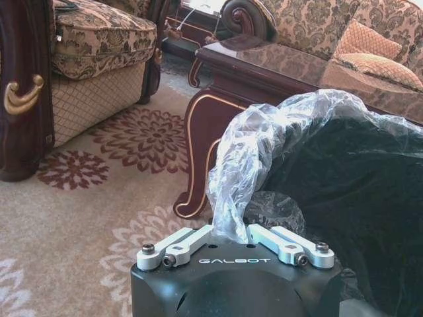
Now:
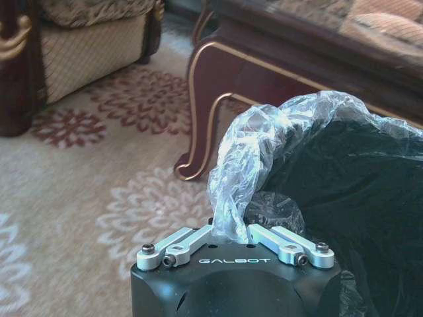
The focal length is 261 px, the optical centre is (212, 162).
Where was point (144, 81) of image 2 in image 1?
[144, 121]
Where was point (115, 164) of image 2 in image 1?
[118, 204]
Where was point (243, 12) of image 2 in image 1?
[234, 70]
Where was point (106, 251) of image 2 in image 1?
[109, 293]
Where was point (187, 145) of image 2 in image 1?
[185, 183]
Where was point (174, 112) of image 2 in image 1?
[173, 150]
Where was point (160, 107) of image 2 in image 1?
[160, 145]
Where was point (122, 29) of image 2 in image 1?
[124, 75]
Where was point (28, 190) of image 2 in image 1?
[34, 234]
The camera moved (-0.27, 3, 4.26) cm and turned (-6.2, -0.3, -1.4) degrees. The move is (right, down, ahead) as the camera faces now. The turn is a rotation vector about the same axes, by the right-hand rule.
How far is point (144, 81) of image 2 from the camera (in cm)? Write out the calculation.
Same point in image 1: (144, 121)
Lens distortion: small
With the camera's turn undone = (144, 121) rotated by (6.2, 0.3, 1.4) degrees = (145, 90)
Shift in y = 90 - 81 = 9 px, too small to triangulate
Depth ≈ 123.6 cm
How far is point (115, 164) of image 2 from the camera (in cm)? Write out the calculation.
Same point in image 1: (118, 204)
Lens distortion: small
With the camera's turn undone = (118, 204) rotated by (6.2, 0.3, 1.4) degrees = (120, 173)
Shift in y = 173 - 164 = 9 px, too small to triangulate
Depth ≈ 77.3 cm
